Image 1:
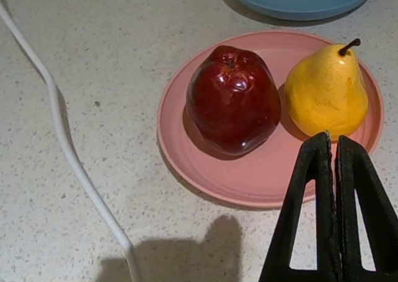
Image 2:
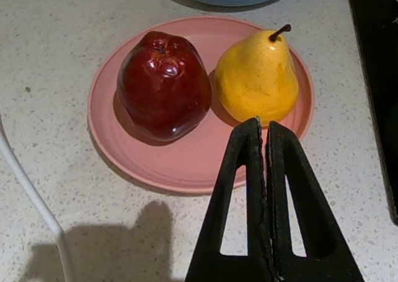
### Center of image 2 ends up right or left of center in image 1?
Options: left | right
right

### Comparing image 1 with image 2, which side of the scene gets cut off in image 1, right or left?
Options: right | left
right

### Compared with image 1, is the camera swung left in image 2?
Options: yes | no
no

